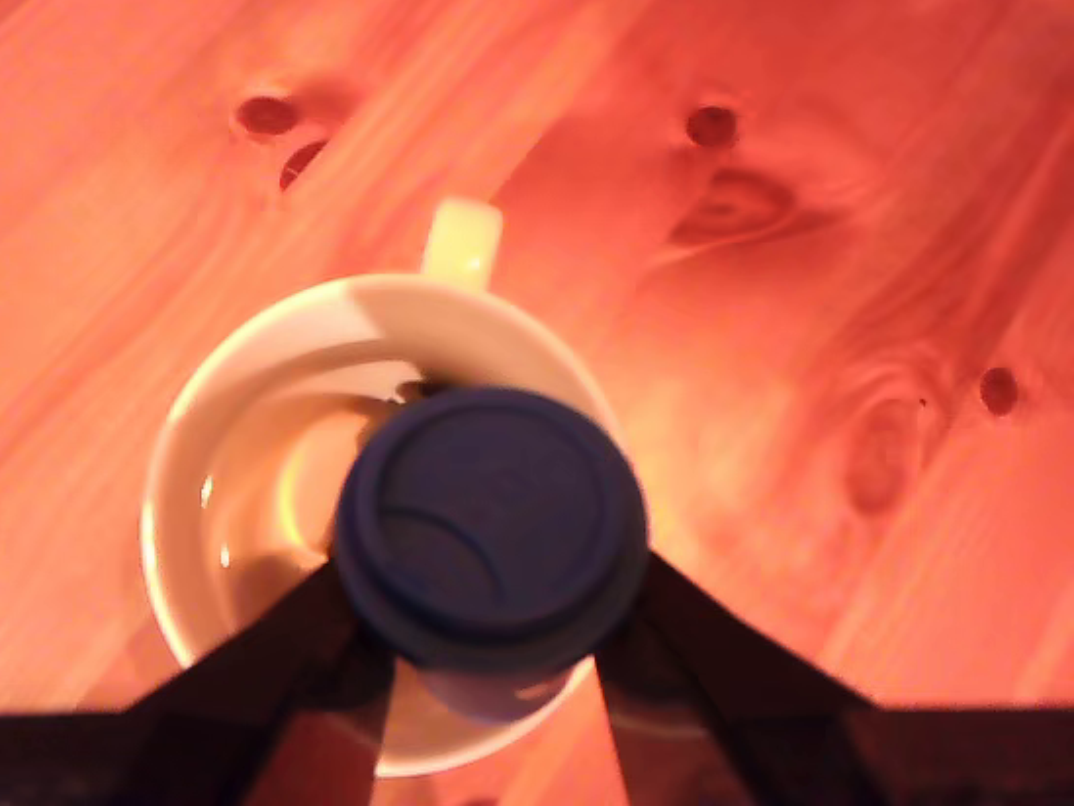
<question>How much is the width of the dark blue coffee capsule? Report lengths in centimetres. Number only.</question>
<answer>3.5</answer>
